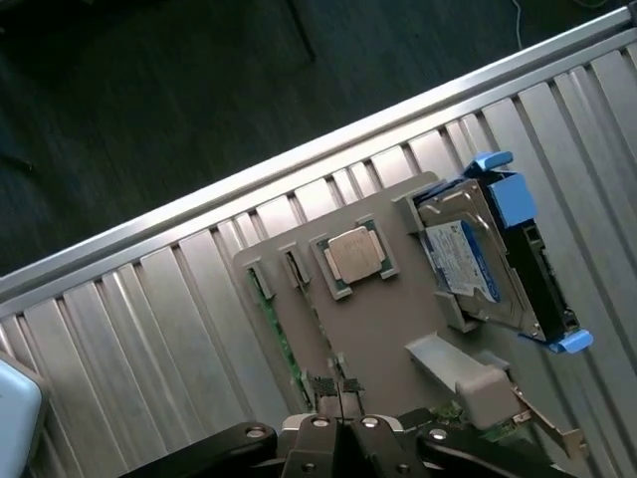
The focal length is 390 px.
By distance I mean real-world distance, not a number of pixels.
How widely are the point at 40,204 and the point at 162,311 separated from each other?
3.654ft

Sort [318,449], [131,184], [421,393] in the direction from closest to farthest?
[318,449]
[421,393]
[131,184]

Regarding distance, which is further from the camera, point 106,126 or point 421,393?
point 106,126

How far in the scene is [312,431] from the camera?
0.101 meters

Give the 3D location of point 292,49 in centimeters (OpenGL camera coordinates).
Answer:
(-8.2, 62.6, -125.6)

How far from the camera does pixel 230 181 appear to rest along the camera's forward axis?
37.3 cm

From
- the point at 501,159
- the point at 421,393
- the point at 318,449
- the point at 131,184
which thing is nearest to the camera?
the point at 318,449

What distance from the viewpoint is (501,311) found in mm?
254

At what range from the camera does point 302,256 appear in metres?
0.362

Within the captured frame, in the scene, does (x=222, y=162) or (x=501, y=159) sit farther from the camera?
(x=222, y=162)

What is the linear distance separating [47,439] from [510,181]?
0.443 m

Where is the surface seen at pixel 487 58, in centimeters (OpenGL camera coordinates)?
(55.9, 61.0, -127.9)

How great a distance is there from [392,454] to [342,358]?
262 millimetres

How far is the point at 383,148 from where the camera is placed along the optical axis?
14.84 inches

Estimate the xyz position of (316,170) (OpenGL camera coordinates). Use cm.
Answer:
(-0.2, 7.0, -37.6)

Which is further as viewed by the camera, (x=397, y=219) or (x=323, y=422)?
(x=397, y=219)

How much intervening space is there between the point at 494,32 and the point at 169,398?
144.8 cm

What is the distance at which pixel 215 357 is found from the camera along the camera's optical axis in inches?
14.42

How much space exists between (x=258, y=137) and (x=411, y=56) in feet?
1.858

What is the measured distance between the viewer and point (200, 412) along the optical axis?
364 millimetres

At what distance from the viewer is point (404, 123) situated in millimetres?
381

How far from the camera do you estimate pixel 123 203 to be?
1.207 metres

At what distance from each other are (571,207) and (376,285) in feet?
0.689
